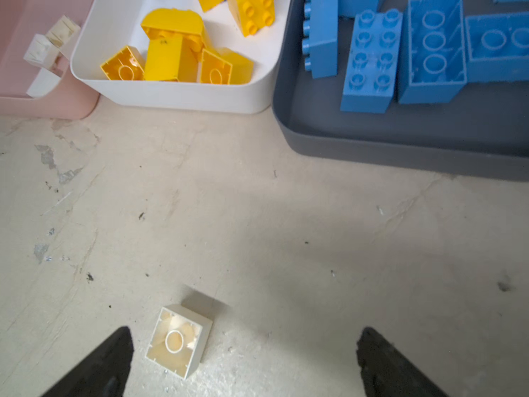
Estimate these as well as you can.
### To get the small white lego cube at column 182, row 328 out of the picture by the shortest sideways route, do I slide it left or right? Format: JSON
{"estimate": "left"}

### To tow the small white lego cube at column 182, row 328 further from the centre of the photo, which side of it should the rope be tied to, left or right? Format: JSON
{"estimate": "left"}

